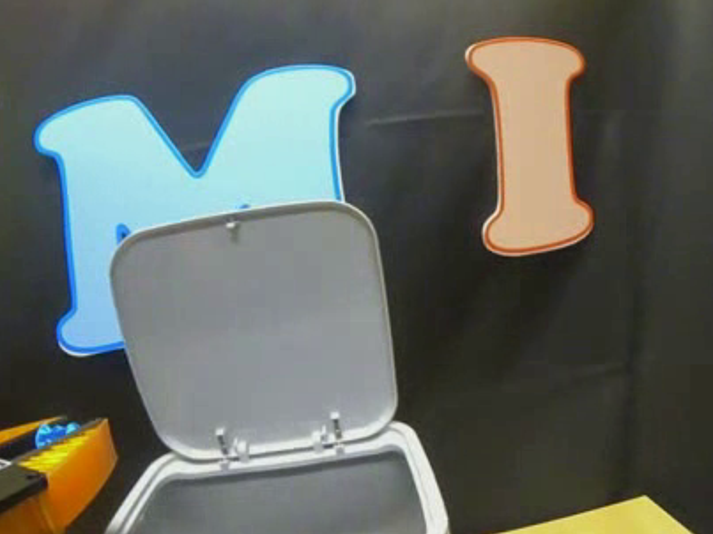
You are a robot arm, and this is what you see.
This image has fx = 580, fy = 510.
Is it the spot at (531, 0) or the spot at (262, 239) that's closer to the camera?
the spot at (262, 239)

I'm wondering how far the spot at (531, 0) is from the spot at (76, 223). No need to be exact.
591 mm

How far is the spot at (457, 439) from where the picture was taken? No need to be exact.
613 mm

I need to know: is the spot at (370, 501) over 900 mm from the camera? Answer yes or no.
no

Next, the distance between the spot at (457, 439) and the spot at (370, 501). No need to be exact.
240 mm

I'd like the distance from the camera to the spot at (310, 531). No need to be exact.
405 mm

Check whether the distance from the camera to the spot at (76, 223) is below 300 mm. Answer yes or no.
no

